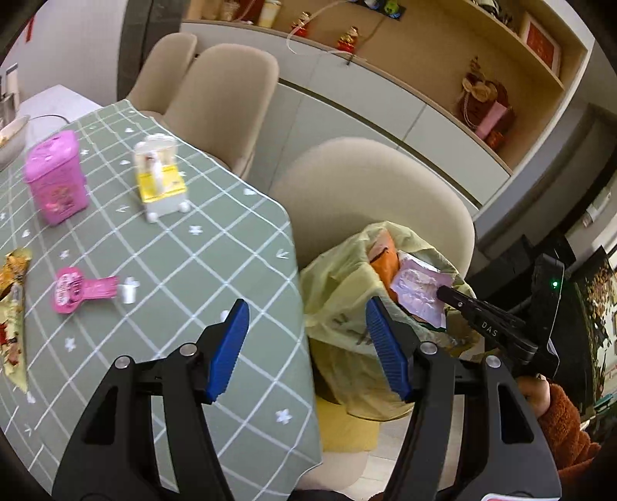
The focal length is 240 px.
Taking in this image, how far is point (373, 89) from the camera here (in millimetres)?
671

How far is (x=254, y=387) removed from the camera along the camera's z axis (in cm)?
17.9

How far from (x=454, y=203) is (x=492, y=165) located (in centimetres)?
56.2

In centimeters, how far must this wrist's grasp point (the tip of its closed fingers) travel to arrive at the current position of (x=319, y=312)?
14.7

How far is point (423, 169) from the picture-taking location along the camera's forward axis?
0.33m

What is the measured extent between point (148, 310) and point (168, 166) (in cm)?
17.8

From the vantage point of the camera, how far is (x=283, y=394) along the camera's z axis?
0.598 ft

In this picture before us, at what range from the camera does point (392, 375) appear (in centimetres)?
7.3

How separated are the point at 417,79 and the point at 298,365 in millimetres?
1138

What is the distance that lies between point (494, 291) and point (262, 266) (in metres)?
1.78

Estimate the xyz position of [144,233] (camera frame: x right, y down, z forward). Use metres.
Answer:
(-0.185, -0.014, 0.224)

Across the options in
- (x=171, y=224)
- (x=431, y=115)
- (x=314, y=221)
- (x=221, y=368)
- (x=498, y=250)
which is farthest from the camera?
(x=498, y=250)

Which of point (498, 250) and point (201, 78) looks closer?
point (201, 78)

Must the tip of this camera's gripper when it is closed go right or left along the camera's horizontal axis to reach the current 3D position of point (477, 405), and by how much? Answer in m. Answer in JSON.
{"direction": "right", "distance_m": 0.056}

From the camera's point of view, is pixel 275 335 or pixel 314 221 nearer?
pixel 275 335

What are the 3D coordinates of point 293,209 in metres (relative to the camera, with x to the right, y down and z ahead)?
(-0.018, -0.051, 0.330)

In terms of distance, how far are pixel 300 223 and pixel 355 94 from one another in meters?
0.65

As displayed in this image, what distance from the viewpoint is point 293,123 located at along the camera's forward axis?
882 millimetres

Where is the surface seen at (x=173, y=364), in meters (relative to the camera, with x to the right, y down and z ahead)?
(-0.045, 0.040, 0.063)

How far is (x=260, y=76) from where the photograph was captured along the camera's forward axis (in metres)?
0.63

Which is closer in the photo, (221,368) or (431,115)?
(221,368)

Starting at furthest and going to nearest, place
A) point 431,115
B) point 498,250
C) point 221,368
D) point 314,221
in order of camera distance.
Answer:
point 498,250 > point 431,115 > point 314,221 > point 221,368

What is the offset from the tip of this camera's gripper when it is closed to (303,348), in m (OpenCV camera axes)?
(-0.003, 0.069, 0.094)

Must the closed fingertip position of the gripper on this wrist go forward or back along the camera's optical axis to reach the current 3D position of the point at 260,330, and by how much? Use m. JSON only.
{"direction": "forward", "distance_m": 0.083}

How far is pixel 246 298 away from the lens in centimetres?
22.9

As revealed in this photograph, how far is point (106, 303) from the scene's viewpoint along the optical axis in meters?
0.17

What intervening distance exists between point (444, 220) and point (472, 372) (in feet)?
1.12
